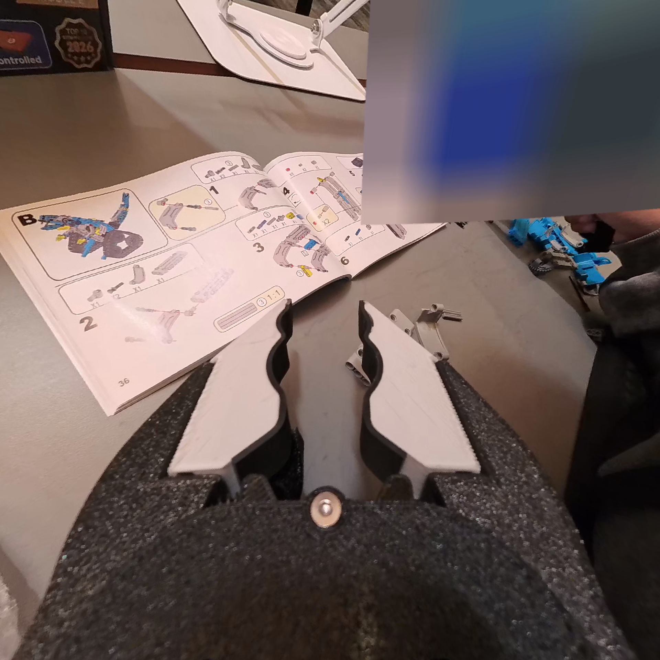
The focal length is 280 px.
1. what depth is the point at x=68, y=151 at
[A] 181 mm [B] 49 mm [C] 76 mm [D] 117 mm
[A]
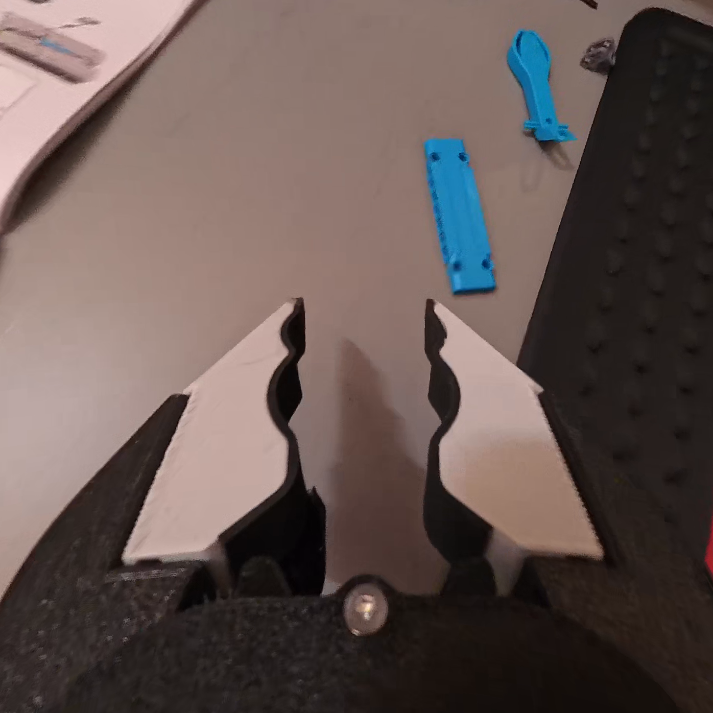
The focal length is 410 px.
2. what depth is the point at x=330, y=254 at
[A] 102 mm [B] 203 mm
[B]
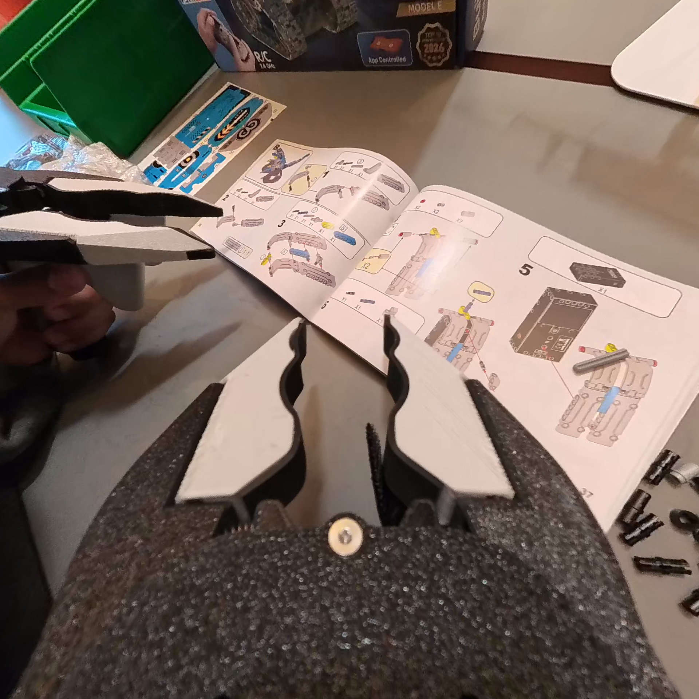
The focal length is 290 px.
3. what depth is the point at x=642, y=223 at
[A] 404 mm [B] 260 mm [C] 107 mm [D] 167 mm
[D]
